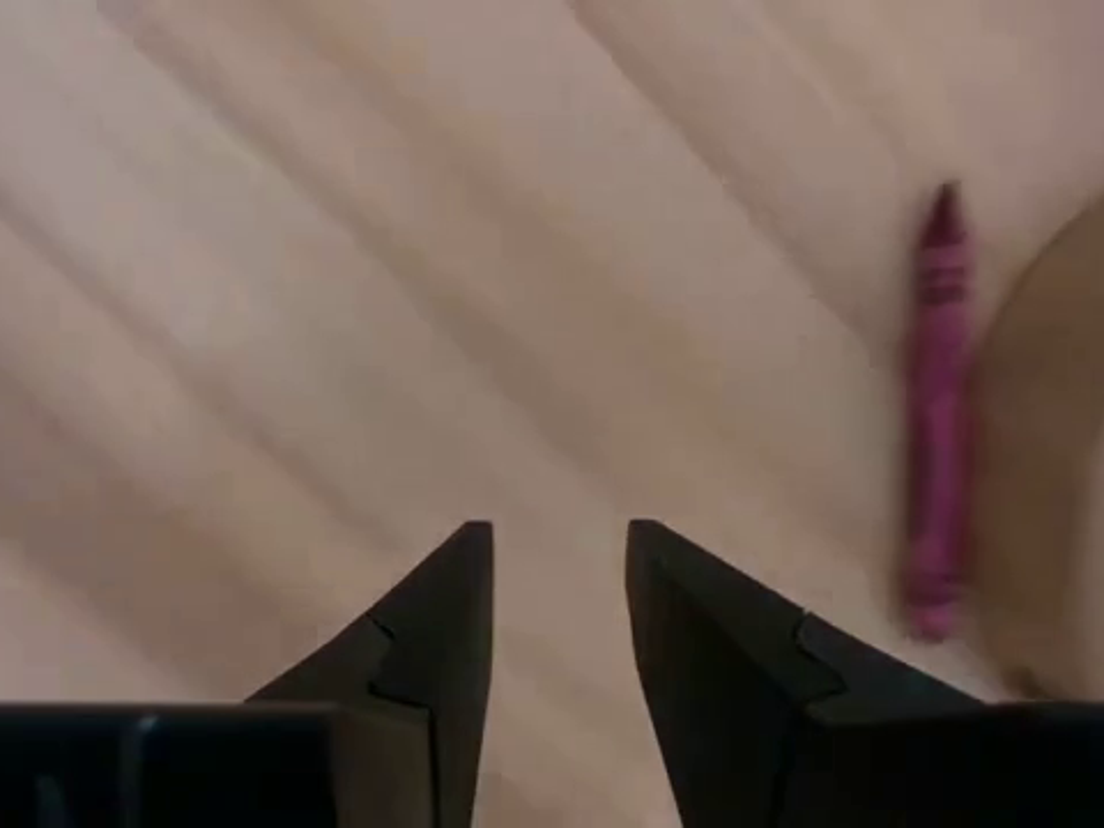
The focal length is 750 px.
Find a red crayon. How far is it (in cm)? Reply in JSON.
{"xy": [944, 267], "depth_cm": 14.7}
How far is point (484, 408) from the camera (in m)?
0.148
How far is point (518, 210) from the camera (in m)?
0.142
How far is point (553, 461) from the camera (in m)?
0.150
